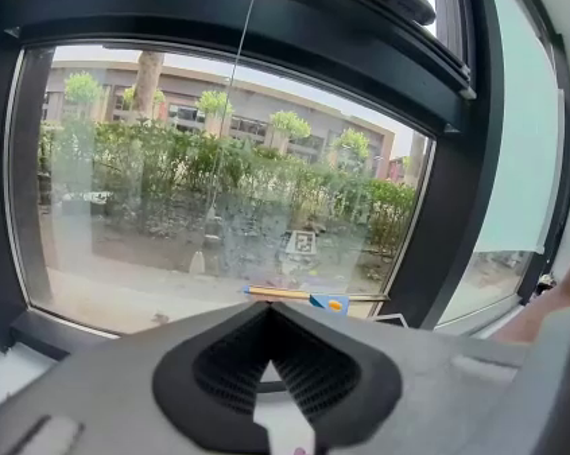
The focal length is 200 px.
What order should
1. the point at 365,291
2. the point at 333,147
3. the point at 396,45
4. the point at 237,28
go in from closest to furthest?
the point at 237,28 < the point at 396,45 < the point at 333,147 < the point at 365,291

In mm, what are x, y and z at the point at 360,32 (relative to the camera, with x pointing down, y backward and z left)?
(-256, -194, -109)

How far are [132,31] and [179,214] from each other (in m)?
0.294

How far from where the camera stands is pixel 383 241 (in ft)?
1.492

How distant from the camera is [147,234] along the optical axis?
0.313 m

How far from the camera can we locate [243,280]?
1.291 ft

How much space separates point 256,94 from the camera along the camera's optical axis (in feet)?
0.910

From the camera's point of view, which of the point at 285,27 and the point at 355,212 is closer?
the point at 285,27

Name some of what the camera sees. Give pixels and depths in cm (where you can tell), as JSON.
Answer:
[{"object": "glass", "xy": [209, 191]}, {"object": "squeegee", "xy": [321, 299], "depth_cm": 40.2}]

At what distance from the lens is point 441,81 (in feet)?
0.824

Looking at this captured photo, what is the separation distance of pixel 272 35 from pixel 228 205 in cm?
25.8

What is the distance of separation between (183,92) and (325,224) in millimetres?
341

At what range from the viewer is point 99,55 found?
0.178 meters

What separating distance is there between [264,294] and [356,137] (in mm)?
351

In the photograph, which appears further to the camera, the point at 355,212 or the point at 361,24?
the point at 355,212

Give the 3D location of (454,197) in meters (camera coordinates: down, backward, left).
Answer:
(-0.051, -0.348, -0.343)

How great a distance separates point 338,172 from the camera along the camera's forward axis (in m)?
0.364

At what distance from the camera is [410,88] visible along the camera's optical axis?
24.3cm
